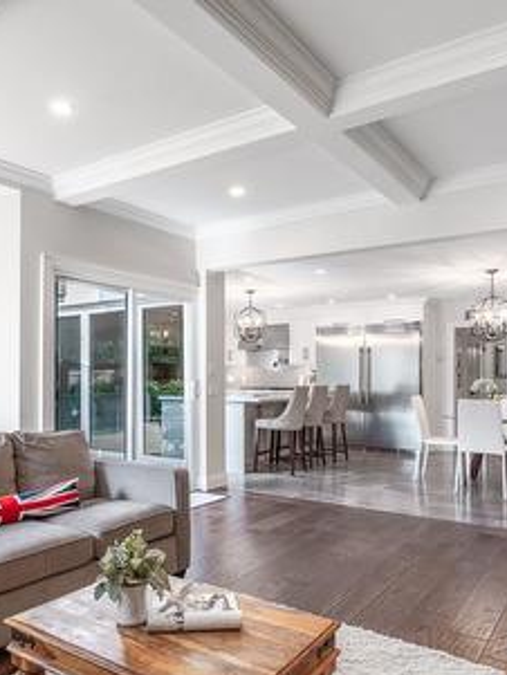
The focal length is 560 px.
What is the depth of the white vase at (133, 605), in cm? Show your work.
Endpoints: (133, 584), (133, 627)
Actual span ≈ 13.3 cm
Span in the image = 627 - 584 = 43 px
Distance from the camera = focal length * actual span / span in the image = 560 * 13.3 / 43 = 173.2 cm
